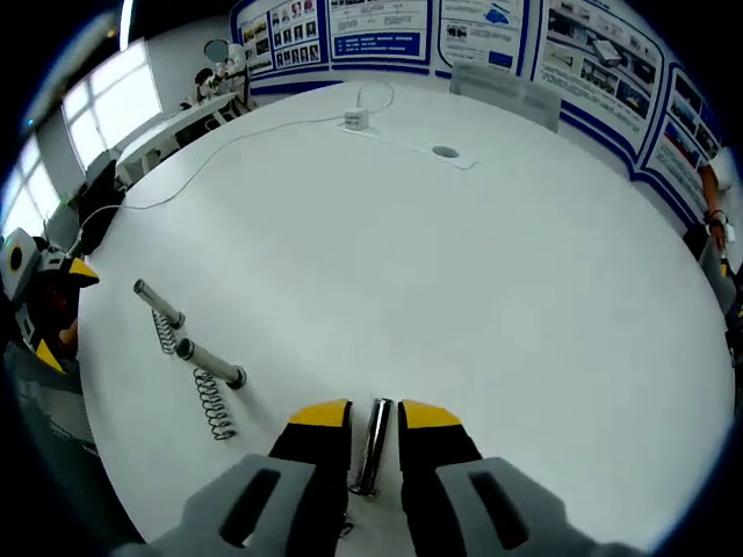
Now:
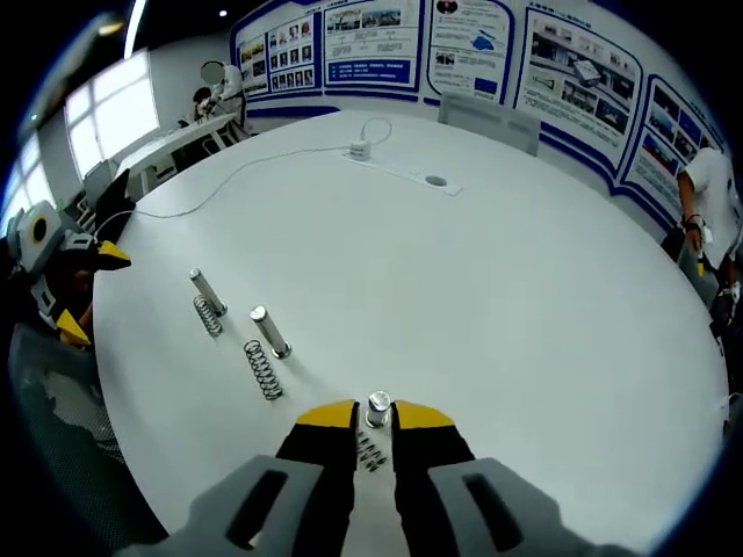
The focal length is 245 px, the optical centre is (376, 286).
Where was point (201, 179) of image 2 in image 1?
[186, 162]
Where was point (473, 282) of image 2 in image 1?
[487, 287]
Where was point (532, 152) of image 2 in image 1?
[551, 127]
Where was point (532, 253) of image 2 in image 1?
[561, 247]
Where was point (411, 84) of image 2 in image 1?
[422, 56]
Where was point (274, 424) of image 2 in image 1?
[228, 463]
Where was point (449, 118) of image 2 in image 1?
[462, 89]
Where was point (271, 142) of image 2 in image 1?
[264, 115]
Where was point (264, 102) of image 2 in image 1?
[268, 80]
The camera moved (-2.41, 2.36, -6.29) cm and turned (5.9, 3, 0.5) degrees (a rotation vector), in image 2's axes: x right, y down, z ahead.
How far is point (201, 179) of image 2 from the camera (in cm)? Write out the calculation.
Match in image 1: (186, 162)
Lens distortion: too large to triangulate
Depth by eye ~ 44.2 cm
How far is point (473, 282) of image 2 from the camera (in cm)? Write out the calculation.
Match in image 1: (487, 287)
Lens distortion: too large to triangulate
Depth by eye ~ 24.9 cm
